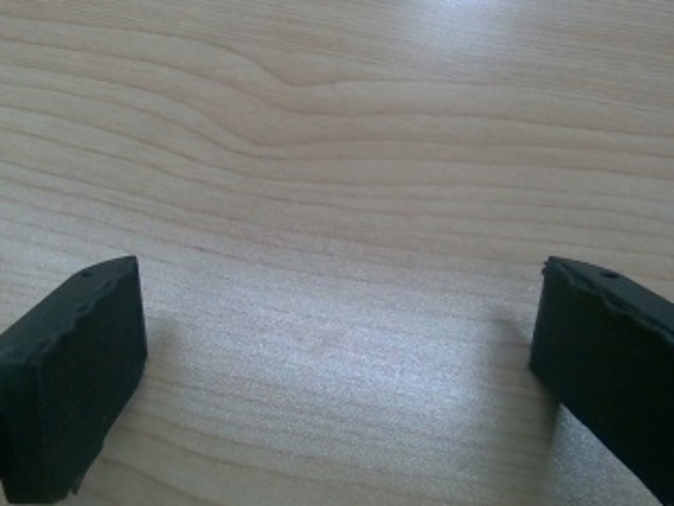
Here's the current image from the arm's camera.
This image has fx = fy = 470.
Input: What's the depth to the spot at x=303, y=312? [centimeters] Format: JSON
Output: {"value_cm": 11.4}
Input: what is distance between the spot at x=655, y=438 and the spot at x=583, y=355
[centimeters] Format: JSON
Output: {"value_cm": 1.6}
Input: Which is the far one, the spot at x=329, y=242 or the spot at x=583, y=355? Format: JSON
Output: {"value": "spot at x=329, y=242"}
Input: How far away from the viewer does the spot at x=269, y=131 sit? [centimeters] Format: JSON
Output: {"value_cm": 14.0}
Input: So how far away from us is the spot at x=37, y=218 in this picture? [centimeters] Format: JSON
Output: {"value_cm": 12.1}
Input: Work out how far the spot at x=581, y=470 is from the camera's viewpoint. [centimeters] Format: JSON
Output: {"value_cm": 10.1}
